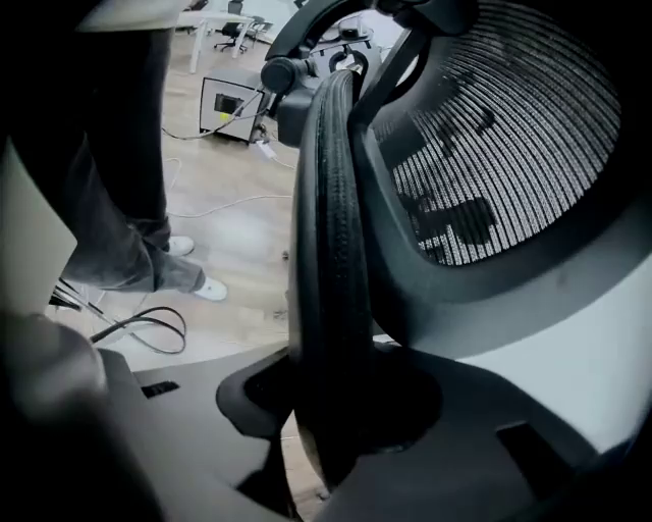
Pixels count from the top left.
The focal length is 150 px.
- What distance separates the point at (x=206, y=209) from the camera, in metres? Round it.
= 0.97
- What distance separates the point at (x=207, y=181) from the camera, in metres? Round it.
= 1.01
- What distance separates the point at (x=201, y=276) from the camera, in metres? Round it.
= 0.77
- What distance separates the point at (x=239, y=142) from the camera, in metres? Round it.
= 1.25
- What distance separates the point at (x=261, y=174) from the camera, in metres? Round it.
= 1.33
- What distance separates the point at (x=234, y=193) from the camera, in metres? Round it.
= 1.14
